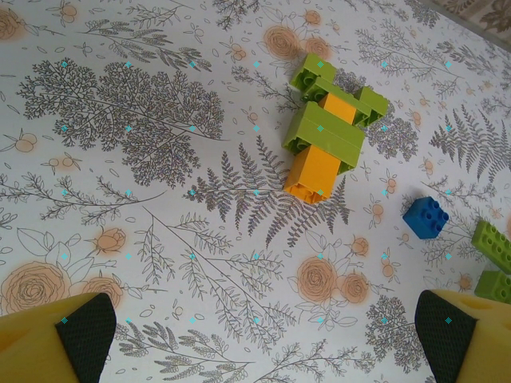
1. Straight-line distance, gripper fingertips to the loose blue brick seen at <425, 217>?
273 mm
